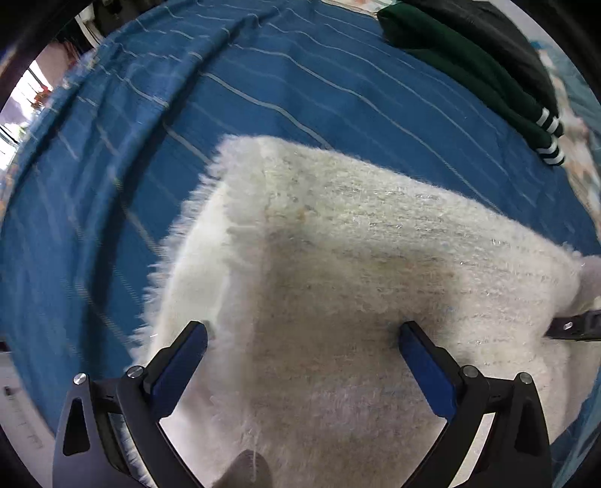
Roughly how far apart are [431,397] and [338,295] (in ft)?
0.219

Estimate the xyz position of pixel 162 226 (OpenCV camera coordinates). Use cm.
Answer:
(-8.2, -1.6, 11.8)

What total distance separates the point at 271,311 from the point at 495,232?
14.7cm

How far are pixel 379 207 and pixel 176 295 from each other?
4.74 inches

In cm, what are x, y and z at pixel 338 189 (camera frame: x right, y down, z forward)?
(2.0, -3.4, 11.7)

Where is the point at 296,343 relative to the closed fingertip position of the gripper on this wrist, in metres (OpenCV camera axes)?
(-0.002, 0.009, -0.021)

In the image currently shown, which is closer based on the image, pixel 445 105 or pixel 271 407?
pixel 271 407

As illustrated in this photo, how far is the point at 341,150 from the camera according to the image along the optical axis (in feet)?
0.398

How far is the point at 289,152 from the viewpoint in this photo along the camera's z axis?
121 mm

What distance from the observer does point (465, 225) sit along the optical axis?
111mm

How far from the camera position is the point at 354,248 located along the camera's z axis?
0.116 m

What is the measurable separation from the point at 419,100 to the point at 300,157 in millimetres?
107

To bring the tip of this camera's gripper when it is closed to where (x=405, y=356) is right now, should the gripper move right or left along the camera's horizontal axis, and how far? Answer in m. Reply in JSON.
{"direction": "right", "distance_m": 0.053}

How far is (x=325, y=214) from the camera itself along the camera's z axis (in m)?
0.118

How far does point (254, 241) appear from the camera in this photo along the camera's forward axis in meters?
0.116

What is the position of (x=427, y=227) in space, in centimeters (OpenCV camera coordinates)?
(7.0, -1.5, 11.4)

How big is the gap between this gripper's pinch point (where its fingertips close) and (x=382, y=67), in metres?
0.198

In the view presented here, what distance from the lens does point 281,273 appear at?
115 millimetres

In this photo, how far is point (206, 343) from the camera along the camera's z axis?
0.107 meters

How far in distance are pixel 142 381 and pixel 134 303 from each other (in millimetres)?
69

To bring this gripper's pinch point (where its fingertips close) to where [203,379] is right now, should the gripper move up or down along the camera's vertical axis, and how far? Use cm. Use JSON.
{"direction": "down", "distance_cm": 3.4}

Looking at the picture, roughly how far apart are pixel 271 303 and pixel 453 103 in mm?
204

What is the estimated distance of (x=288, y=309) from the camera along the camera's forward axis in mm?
112
